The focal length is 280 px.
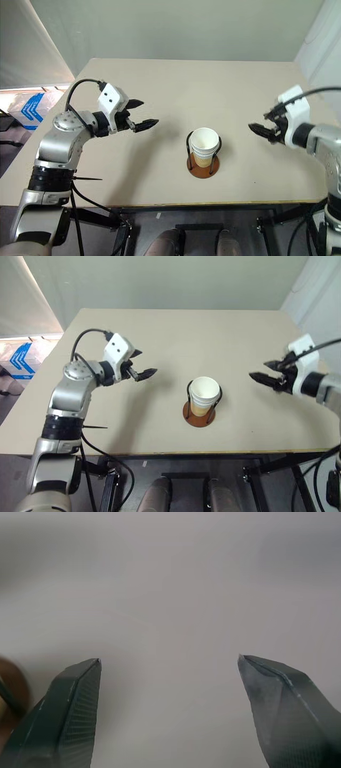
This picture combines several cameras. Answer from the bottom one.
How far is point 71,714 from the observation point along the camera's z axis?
0.065 m

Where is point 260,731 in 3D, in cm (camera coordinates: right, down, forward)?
(2.7, 2.8, 8.8)

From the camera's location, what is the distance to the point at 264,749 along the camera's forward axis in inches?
3.36

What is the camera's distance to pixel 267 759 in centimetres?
8.3

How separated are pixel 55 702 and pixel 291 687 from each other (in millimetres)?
58

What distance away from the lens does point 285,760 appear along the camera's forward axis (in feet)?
0.244

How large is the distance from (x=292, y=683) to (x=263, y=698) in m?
0.013

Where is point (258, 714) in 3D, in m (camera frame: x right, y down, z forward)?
(0.027, 0.023, 0.089)

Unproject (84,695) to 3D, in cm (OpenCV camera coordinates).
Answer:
(-2.4, 1.5, 7.6)

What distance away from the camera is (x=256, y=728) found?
90 millimetres

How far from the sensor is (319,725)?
6.4 centimetres

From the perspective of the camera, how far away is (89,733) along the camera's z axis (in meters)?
0.079

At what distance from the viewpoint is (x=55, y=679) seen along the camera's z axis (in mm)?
73

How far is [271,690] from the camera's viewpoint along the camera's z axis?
0.081 metres
